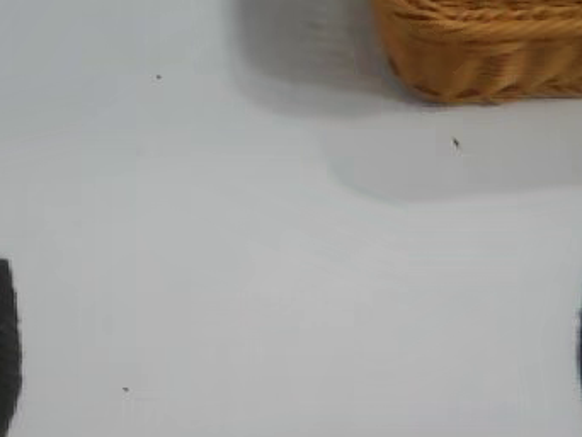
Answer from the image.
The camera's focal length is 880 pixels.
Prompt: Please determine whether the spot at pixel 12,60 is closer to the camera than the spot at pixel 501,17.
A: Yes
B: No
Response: B

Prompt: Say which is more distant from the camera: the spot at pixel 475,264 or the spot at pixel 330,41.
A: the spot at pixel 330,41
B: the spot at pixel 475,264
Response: A

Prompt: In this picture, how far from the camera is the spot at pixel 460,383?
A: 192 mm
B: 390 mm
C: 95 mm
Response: B

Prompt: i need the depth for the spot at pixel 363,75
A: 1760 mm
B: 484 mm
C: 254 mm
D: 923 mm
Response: B

